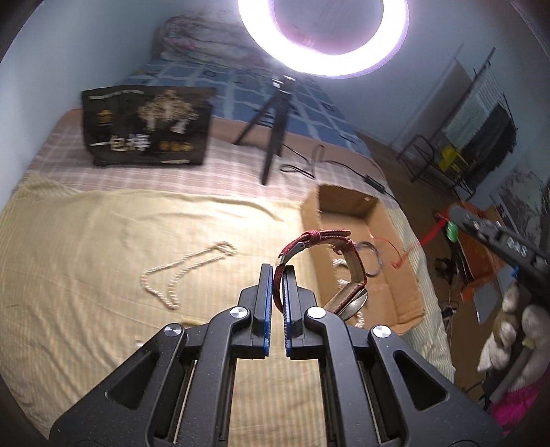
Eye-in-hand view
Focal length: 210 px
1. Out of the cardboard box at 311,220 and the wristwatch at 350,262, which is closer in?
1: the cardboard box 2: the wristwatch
2: the wristwatch
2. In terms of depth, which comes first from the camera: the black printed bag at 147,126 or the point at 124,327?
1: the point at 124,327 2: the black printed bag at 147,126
1: the point at 124,327
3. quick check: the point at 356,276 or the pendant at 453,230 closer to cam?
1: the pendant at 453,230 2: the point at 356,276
2: the point at 356,276
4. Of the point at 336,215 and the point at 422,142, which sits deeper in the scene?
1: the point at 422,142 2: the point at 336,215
1: the point at 422,142
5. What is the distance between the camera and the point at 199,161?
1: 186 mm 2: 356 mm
2: 356 mm
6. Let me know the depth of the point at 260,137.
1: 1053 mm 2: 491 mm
2: 491 mm
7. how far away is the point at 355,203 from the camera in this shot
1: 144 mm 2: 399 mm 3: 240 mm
2: 399 mm
